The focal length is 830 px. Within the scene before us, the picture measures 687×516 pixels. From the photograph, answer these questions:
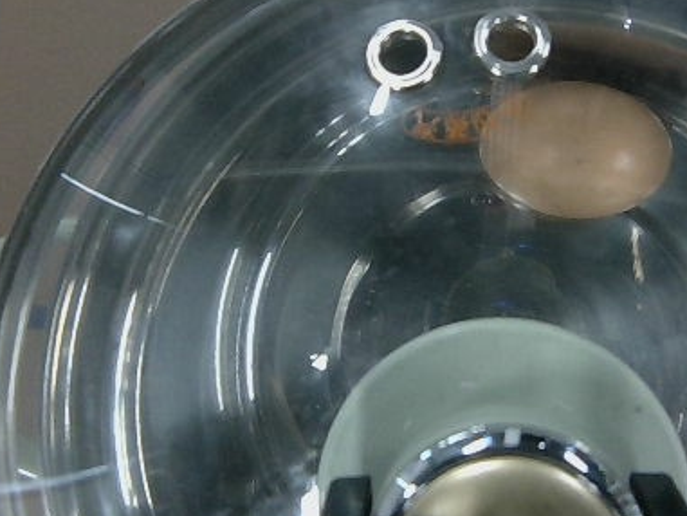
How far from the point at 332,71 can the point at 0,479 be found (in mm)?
124

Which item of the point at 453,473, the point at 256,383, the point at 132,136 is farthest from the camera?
the point at 256,383

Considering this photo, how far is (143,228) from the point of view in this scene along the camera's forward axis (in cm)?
21.3

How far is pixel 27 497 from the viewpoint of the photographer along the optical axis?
207 millimetres

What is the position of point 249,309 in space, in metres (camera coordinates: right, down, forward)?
(-0.028, 0.016, 0.263)

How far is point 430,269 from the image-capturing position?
11.26 inches

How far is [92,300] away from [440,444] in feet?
0.346

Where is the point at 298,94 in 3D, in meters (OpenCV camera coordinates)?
(-0.012, -0.042, 0.218)

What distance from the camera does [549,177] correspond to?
24.8 centimetres

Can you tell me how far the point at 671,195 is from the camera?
0.254 m

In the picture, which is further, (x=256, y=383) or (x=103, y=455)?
(x=256, y=383)

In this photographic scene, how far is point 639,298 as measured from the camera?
27.2 cm

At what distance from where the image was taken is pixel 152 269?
0.220 meters

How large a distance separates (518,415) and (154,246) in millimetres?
110

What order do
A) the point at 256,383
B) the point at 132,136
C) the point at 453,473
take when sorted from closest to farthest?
1. the point at 453,473
2. the point at 132,136
3. the point at 256,383

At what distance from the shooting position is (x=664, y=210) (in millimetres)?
259

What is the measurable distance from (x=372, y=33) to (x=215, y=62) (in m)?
0.040

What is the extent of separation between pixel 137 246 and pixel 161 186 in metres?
0.016

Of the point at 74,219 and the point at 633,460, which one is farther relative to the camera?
the point at 74,219

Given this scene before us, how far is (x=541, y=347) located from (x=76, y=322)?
11.5cm

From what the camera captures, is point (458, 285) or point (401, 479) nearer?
point (401, 479)

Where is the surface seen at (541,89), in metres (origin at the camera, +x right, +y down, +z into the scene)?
(0.057, -0.049, 0.233)

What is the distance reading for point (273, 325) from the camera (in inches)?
10.87
